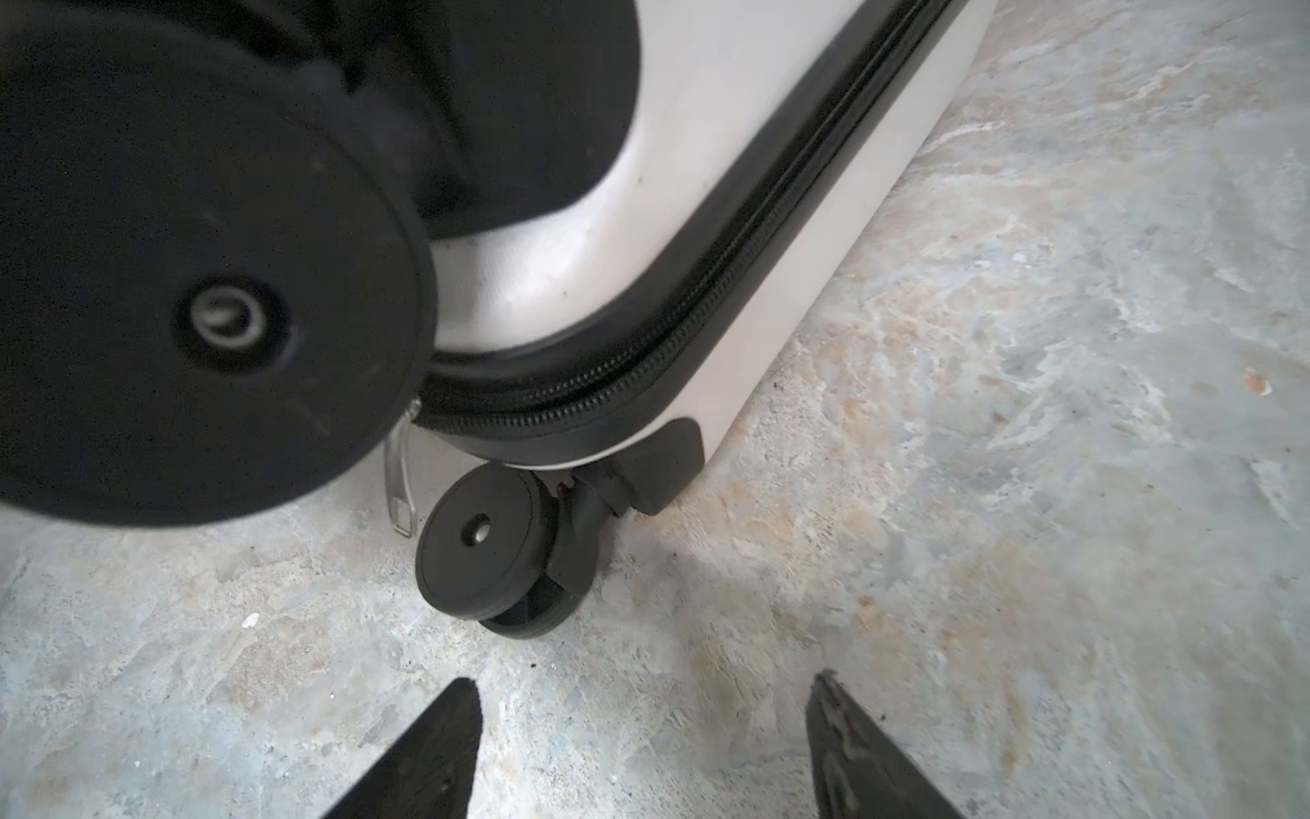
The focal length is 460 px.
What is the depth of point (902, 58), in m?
0.14
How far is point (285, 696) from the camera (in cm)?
20.9
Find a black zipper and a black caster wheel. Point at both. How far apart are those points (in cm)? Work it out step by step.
Black zipper: at (543, 407), depth ≈ 11.2 cm
Black caster wheel: at (507, 555), depth ≈ 15.3 cm
Difference across the image ≈ 4.7 cm
Depth difference = 15.3 − 11.2 = 4.1 cm
Straight-line distance = √(difference across the image² + depth difference²) = √(4.7² + 4.1²) = 6.2 cm
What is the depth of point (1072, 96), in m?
0.27
